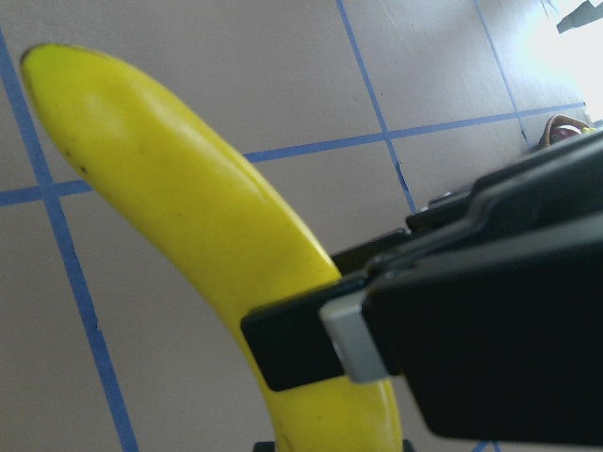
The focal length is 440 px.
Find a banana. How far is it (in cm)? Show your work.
Position in the image: (187, 190)
Edges: (183, 273), (283, 200)
Span in pixels = √((283 − 183)² + (273 − 200)²) = 124 px
Real span ≈ 3.5 cm
Depth = focal length × real span / span in pixels = 440 × 3.5 / 124 = 12.4 cm
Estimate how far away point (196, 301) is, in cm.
35.8
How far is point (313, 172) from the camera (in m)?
0.469
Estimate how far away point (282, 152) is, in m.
0.450
